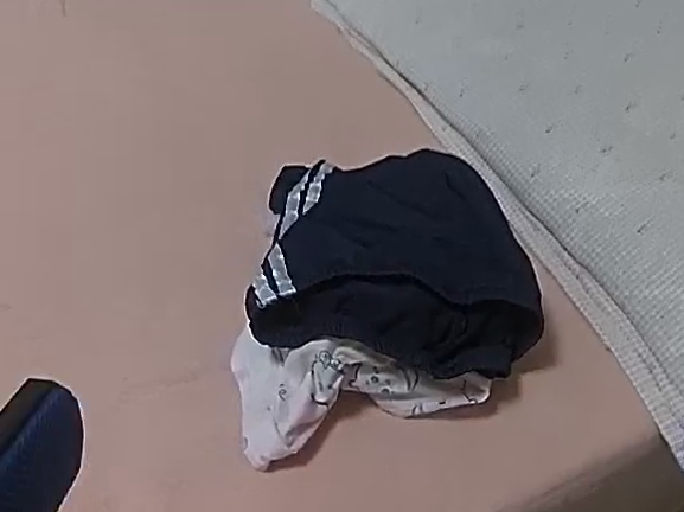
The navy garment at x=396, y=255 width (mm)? 191 mm.
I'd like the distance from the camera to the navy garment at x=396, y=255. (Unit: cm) 49.5 cm.
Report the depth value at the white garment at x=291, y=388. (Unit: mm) 455 mm.
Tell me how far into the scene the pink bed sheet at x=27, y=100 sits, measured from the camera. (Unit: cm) 72.9 cm.
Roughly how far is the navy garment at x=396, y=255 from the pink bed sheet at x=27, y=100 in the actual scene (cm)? 49.5 cm.
